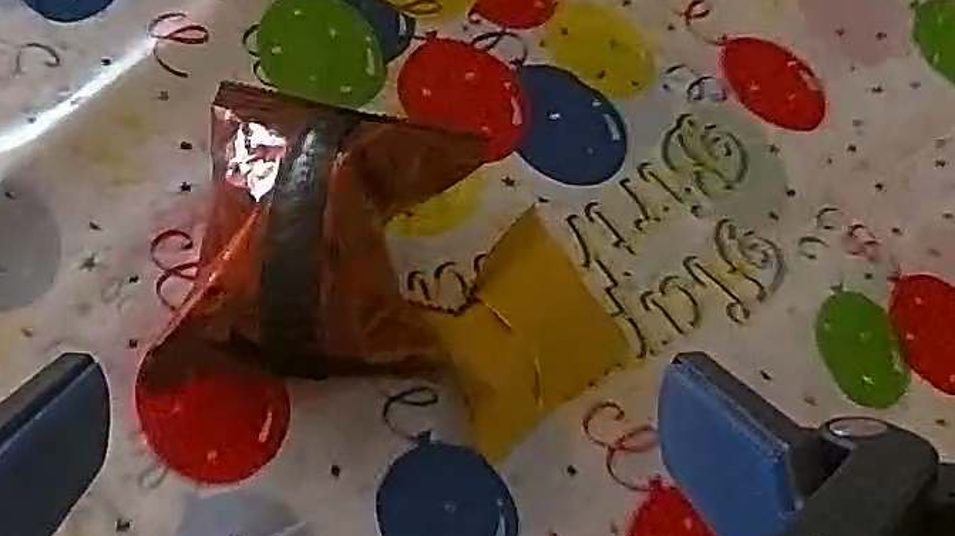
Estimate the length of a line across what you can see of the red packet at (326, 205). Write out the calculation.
Physical span ~ 7.6 cm
Opposite edges: (289, 380), (348, 109)
Apparent span = sqrt((348 - 289)**2 + (380 - 109)**2) = 277 px
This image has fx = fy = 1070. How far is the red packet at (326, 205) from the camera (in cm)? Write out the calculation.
Distance from the camera = focal length * physical span / apparent span = 1070 * 7.6 / 277 = 29.4 cm
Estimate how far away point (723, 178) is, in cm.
35.6
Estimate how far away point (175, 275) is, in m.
0.31
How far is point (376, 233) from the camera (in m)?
0.28
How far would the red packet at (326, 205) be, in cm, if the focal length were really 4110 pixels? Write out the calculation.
Distance from the camera = focal length * physical span / apparent span = 4110 * 7.6 / 277 = 112.8 cm
